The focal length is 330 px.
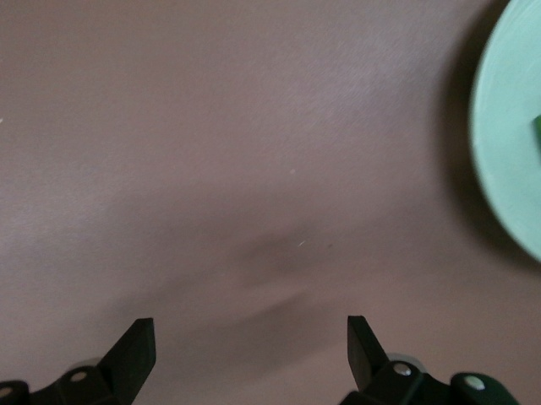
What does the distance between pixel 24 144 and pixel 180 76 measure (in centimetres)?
10.4

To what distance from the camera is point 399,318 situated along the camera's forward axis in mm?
214

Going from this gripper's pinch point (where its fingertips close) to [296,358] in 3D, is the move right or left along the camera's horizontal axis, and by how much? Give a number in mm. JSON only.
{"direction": "right", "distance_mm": 27}

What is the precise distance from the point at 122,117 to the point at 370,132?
14.9 centimetres

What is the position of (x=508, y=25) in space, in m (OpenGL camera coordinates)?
(0.130, 0.098, -0.179)

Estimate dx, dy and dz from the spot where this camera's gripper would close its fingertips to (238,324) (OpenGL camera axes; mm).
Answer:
(-11, -19, -49)

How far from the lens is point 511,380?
0.222 metres

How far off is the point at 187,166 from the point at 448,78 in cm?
16.5

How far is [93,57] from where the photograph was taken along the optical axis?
0.190 meters

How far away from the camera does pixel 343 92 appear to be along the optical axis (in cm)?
19.4

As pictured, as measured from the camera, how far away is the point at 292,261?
20.8 cm

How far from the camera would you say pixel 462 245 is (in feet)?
0.680

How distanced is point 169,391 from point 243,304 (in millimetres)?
81

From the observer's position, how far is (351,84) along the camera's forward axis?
19.4cm

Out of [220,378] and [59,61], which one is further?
[220,378]

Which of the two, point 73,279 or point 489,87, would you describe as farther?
point 73,279

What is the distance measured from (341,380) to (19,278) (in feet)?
0.724

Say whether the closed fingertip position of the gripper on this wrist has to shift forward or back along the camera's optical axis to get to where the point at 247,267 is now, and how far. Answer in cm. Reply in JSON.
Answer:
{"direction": "forward", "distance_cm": 4.4}

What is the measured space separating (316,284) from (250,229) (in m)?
0.055

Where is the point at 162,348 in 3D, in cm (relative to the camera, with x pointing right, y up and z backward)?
(-7.2, -9.5, -21.5)

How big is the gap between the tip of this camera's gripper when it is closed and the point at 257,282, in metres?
0.047

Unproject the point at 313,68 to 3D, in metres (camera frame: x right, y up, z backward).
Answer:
(0.024, 0.080, -0.192)

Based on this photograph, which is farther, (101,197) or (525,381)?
(525,381)

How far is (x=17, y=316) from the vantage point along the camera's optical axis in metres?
0.210

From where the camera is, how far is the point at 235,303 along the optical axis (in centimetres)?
21.1
